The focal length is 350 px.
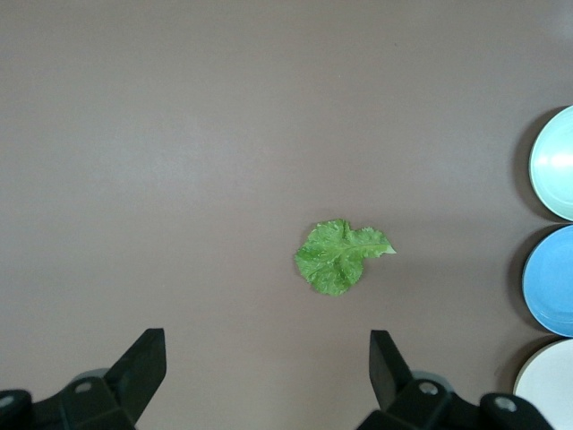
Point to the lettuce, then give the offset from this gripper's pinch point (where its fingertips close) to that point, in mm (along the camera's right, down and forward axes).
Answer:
(338, 257), offset (96, 5, 437)

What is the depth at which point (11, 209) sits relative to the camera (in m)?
0.605

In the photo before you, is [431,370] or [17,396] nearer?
[17,396]

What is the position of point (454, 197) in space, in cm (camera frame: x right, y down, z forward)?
(28.5, -3.7, 59.7)

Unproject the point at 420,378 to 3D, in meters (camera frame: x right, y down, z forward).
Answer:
(0.042, 0.051, 0.110)

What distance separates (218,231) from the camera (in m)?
0.605

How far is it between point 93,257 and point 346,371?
0.494m

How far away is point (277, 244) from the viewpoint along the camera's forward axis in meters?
0.606

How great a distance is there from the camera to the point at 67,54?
0.584 metres

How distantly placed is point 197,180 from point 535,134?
58.5 cm

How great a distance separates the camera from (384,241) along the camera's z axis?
59.8 centimetres

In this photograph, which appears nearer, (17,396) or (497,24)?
(17,396)

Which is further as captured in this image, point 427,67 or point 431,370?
point 431,370

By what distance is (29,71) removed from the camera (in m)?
0.587

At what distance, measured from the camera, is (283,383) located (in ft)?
2.051

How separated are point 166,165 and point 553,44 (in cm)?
68.5

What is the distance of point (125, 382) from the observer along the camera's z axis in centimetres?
11.6

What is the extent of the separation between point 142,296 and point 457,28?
710 millimetres
